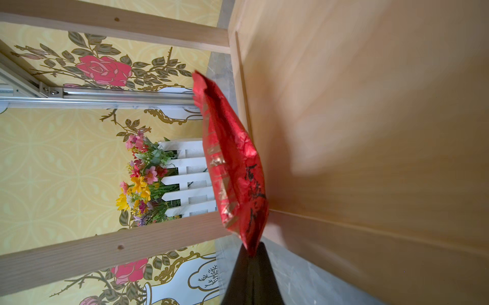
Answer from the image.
Would the red foil make it through a 70 millimeters-wide passage?
Answer: yes
The length of the red foil is what? No need to be exact.
Answer: 90 millimeters
The red foil is how far from the camera? No need to be exact.
Answer: 94 millimeters
